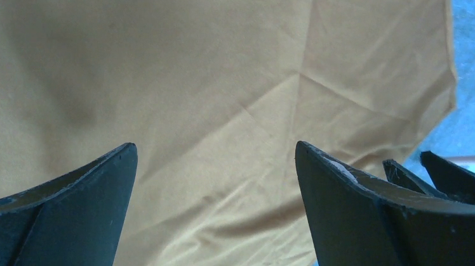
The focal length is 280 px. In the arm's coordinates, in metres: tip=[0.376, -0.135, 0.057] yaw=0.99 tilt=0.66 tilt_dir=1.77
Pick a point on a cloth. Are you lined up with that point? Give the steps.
Cloth: at (199, 88)
Where the gripper would land if it went straight down: (181, 116)
Gap right in the image ≈ 0.014 m
Gap up in the image ≈ 0.017 m
Image right, in the arm's axes = (cos(yaw), sin(yaw)) = (cos(0.99), sin(0.99)) = (0.549, 0.836)
Image up, in the arm's axes = (-sin(yaw), cos(yaw)) = (-0.836, 0.549)
Move = gap right × image right + gap up × image up = 0.014 × (0.549, 0.836) + 0.017 × (-0.836, 0.549) = (-0.007, 0.021) m
New position = tip + move = (0.376, -0.135) + (-0.007, 0.021) = (0.369, -0.114) m
Length of the move = √((-0.007)² + 0.021²) = 0.022 m
Lined up (within 0.02 m)? 0.022 ≥ 0.02, so no
